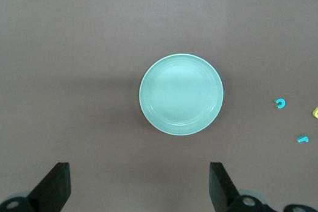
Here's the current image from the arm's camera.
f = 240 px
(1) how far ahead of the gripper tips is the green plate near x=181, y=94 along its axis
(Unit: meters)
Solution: 0.409 m.
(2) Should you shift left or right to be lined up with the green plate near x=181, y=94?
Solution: Right.
